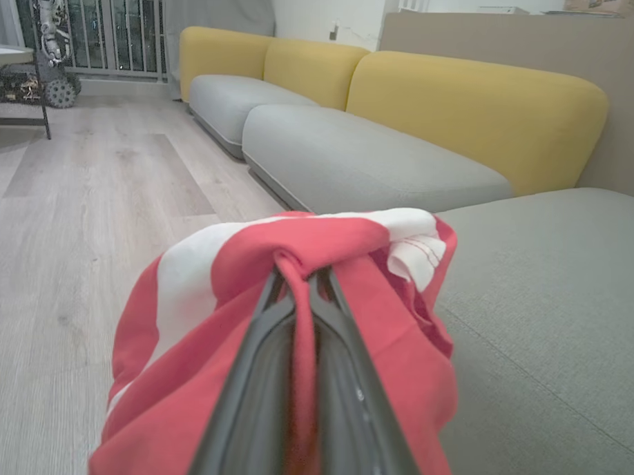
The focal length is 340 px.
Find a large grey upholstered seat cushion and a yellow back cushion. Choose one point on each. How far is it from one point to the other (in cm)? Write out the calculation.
Large grey upholstered seat cushion: pixel (349, 165), depth ~ 106.0 cm
Yellow back cushion: pixel (515, 117), depth ~ 115.8 cm
Difference across the image ~ 61.5 cm
Depth difference = 115.8 - 106.0 = 9.8 cm
Straight-line distance = sqrt(difference across the image**2 + depth difference**2) = sqrt(61.5**2 + 9.8**2) = 62.3 cm
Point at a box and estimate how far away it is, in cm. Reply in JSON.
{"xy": [626, 3], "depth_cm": 120.1}
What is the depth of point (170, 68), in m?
3.272
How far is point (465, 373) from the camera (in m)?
0.427
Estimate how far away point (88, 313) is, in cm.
80.5
